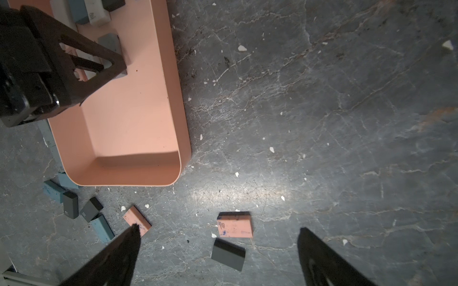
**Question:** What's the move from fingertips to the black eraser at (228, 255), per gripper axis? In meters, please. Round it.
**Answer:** right by 0.01, down by 0.14 and forward by 0.07

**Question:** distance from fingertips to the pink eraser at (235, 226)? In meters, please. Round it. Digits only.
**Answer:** 0.12

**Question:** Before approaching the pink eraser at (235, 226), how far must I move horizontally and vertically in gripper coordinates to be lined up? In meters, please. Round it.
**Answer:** right by 0.02 and down by 0.09

